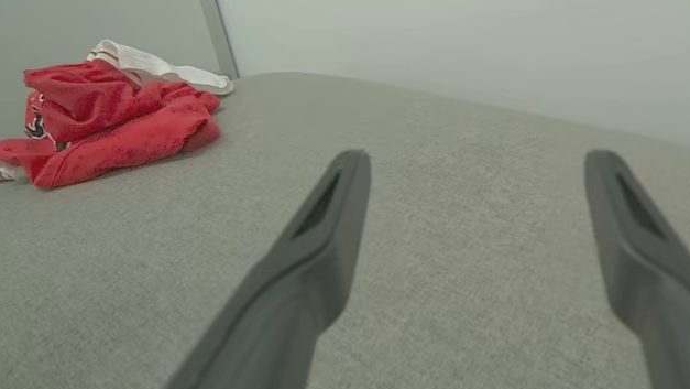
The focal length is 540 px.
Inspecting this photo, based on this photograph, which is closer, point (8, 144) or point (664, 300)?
point (664, 300)

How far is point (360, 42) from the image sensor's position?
0.816m

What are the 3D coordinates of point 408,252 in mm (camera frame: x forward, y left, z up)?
(310, -37, -33)

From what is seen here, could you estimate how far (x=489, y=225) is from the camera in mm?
316

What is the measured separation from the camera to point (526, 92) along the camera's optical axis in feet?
2.066

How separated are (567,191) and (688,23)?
0.274 m

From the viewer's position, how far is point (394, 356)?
0.254 meters

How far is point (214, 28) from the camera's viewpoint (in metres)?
1.056

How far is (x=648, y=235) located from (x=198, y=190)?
0.381 m

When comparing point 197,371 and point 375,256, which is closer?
point 197,371

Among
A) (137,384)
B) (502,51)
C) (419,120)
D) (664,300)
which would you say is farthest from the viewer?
(502,51)

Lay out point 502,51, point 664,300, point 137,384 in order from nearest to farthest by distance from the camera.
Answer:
point 664,300 → point 137,384 → point 502,51

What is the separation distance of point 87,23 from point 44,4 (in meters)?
0.063

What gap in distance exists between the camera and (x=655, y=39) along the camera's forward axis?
1.573 feet

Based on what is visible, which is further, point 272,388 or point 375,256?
point 375,256

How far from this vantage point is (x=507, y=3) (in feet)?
1.937

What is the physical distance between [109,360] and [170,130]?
0.717 ft

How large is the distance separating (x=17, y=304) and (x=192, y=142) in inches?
6.92

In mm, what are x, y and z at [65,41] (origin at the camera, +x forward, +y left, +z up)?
(898, 416, 235)

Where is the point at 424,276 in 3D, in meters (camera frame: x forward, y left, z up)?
(0.292, -0.043, -0.044)

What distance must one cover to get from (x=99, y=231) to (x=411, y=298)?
0.767 feet

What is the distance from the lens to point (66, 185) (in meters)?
0.487

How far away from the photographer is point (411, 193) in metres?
0.363
